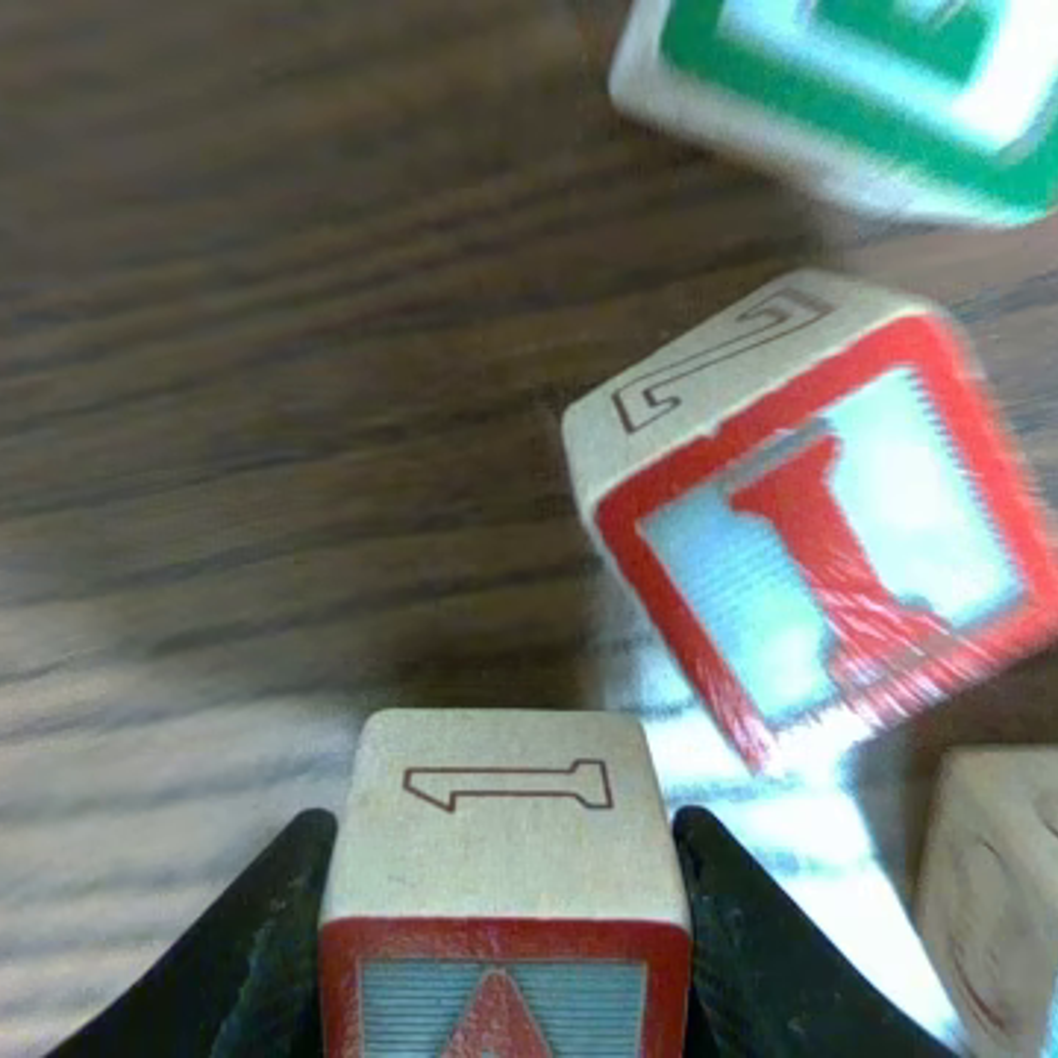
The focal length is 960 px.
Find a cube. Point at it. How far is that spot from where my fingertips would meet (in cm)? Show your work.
Where the fingertips would meet: pixel (479, 868), depth ≈ 9.5 cm
Cube: pixel (504, 921), depth ≈ 7.2 cm
Ahead = object depth - fingertip depth = 7.2 - 9.5 = -2.3 cm
Right of the fingertips ≈ 0.2 cm
Down from the fingertips ≈ -0.4 cm
Total distance = √(ahead² + right² + down²) = √((-2.3)² + 0.2² + (-0.4)²) = 2.3 cm
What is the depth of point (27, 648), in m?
0.111
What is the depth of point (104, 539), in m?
0.106
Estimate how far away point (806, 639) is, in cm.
7.5
